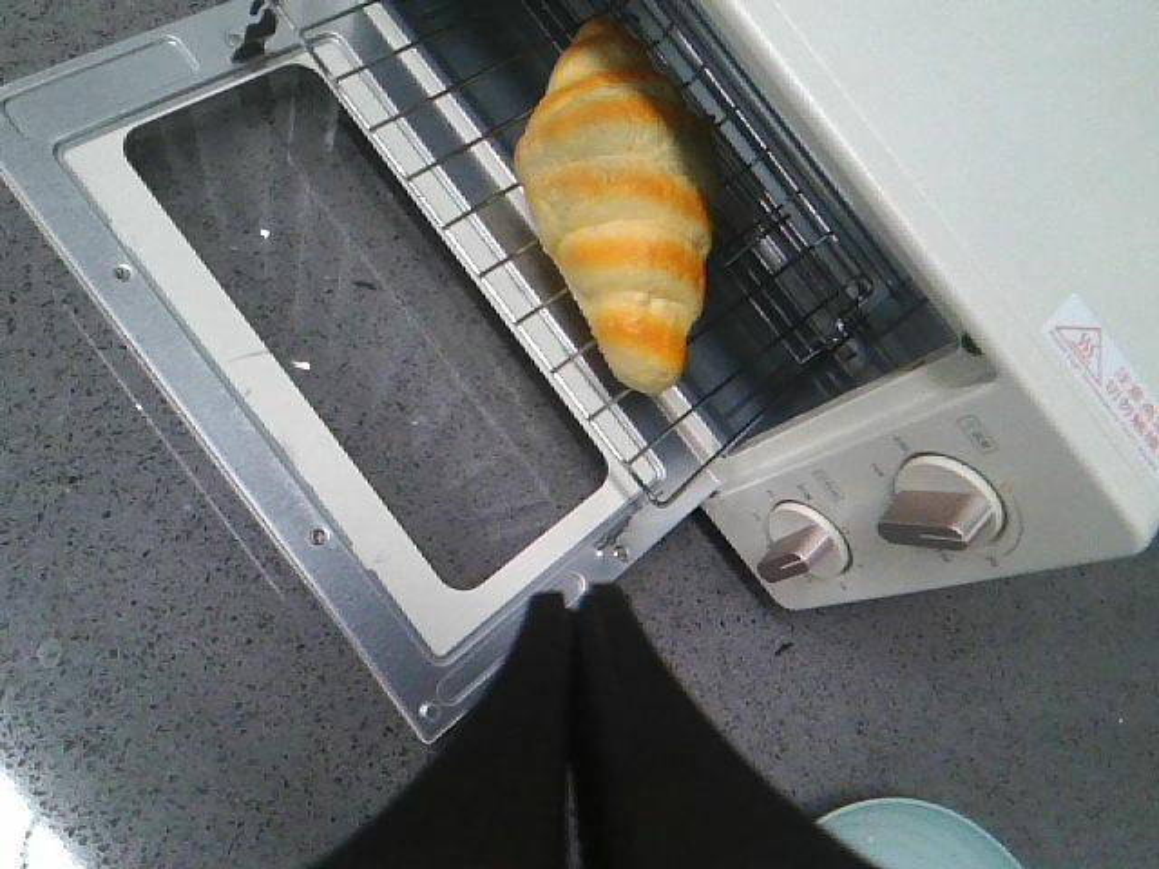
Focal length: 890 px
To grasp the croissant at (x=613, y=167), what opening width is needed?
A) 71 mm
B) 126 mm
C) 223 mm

A)

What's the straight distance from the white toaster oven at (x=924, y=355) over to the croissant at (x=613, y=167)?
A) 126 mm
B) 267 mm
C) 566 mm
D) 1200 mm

A)

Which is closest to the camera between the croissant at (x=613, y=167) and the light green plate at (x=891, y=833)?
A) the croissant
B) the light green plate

A)

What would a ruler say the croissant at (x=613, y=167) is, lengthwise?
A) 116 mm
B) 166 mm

A)

